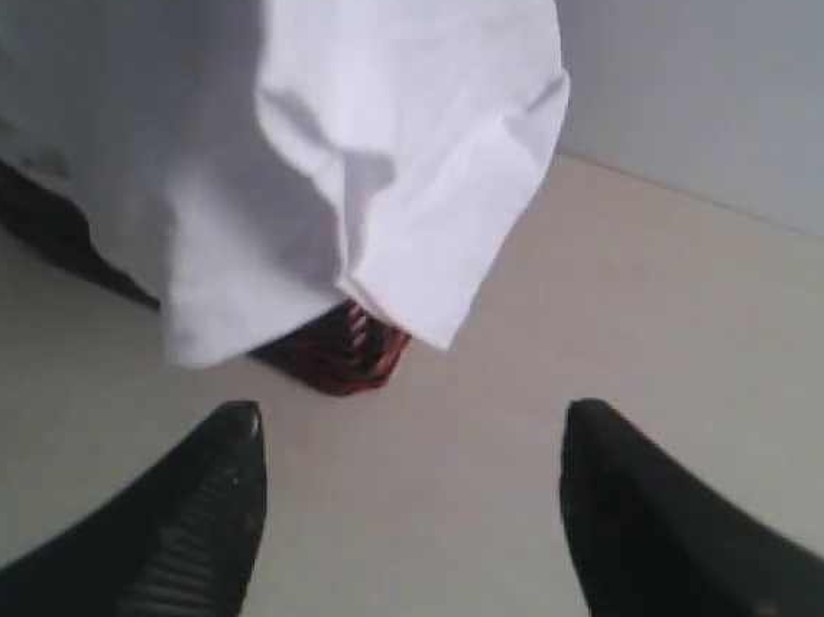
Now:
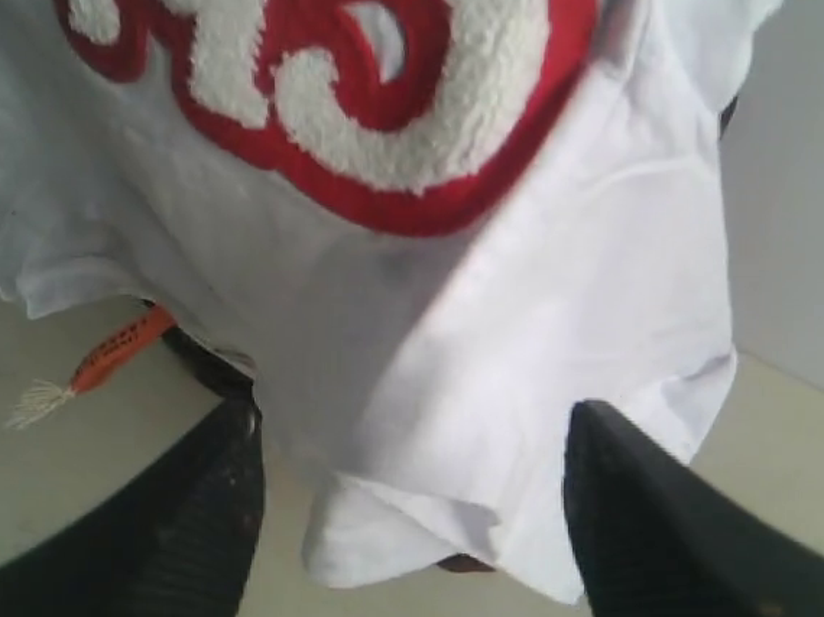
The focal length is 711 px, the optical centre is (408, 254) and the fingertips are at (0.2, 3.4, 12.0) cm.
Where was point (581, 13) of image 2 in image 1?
out of view
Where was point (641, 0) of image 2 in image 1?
out of view
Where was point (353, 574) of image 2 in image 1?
[214, 344]
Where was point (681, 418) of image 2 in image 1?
[525, 146]
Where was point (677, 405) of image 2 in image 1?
[519, 135]
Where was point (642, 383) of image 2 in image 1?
[484, 114]
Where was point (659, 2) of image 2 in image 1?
out of view
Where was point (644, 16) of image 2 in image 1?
out of view
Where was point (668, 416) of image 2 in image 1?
[513, 145]
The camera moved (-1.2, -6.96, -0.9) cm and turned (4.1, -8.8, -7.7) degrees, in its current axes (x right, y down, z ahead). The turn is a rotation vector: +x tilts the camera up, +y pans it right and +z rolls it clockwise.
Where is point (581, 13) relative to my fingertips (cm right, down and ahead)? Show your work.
Same point in image 1: out of view, so can't triangulate
Estimated depth ≈ 13.9 cm
Right of the camera = (x - centre x) · depth / focal length = (581 - 408) · 13.9 / 711 = 3.4 cm
Down from the camera = (y - centre y) · depth / focal length = (13 - 254) · 13.9 / 711 = -4.7 cm
Offset = (right, down, depth) - fingertips = (3.4, -4.7, 13.9) - (0.2, 3.4, 12.0) = (3.2, -8.1, 1.9) cm
Would the fingertips close on that exact spot? no
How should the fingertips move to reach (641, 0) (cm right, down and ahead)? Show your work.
Same point in image 1: out of view, so can't triangulate
Estimated depth ≈ 14.0 cm
Right of the camera = (x - centre x) · depth / focal length = (641 - 408) · 14.0 / 711 = 4.6 cm
Down from the camera = (y - centre y) · depth / focal length = (0 - 254) · 14.0 / 711 = -5.0 cm
Offset = (right, down, depth) - fingertips = (4.6, -5.0, 14.0) - (0.2, 3.4, 12.0) = (4.4, -8.4, 2.0) cm
Would the fingertips close on that exact spot? no
